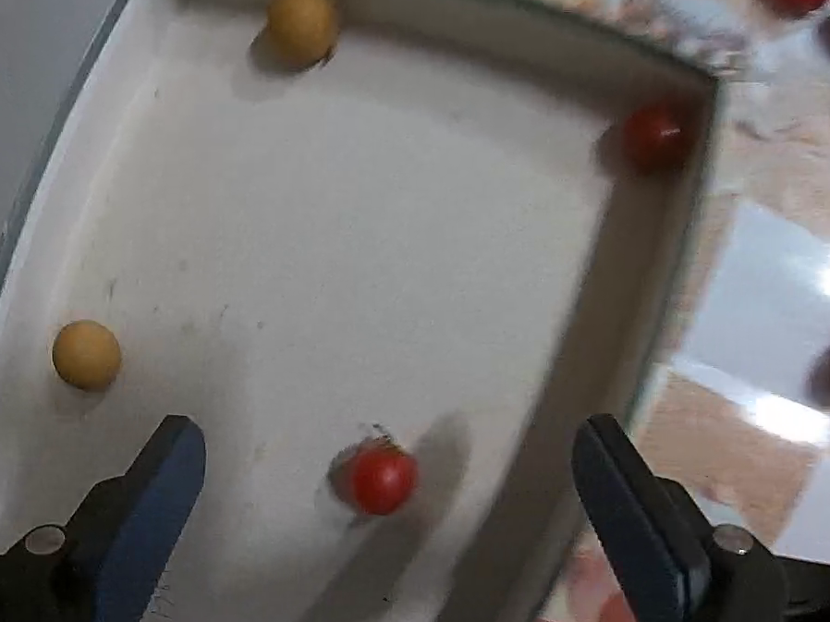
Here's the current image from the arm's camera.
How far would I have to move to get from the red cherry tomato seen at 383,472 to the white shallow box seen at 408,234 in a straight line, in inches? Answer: approximately 2.9 inches
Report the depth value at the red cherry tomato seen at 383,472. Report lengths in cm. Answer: approximately 15.5 centimetres
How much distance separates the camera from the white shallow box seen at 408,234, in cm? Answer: approximately 18.0 centimetres
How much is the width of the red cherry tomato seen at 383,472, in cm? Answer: approximately 1.9 centimetres
